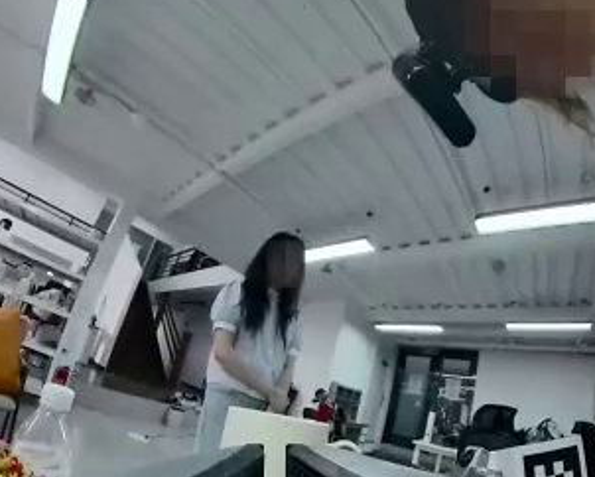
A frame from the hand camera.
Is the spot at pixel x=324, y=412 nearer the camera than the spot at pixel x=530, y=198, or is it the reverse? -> Of the spot at pixel x=324, y=412 and the spot at pixel x=530, y=198, the shallower in depth is the spot at pixel x=530, y=198.
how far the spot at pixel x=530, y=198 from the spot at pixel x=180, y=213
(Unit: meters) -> The vector from the spot at pixel x=530, y=198 to the spot at pixel x=180, y=213 has a length of 4.21 metres.
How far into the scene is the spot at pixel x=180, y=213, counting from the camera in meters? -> The spot at pixel x=180, y=213 has a depth from the camera of 4.22 metres.
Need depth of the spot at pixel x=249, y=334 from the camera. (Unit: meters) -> Relative to the camera, the spot at pixel x=249, y=334 sits at a depth of 1.10 metres.
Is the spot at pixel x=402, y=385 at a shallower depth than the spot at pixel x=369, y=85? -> No
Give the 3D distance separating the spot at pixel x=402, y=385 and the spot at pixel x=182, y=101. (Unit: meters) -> The straight-line distance between the spot at pixel x=402, y=385 and the spot at pixel x=182, y=101 is 6.37 metres.
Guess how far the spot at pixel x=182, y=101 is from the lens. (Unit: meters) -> The range from the camera to the spot at pixel x=182, y=101 is 2.47 metres.
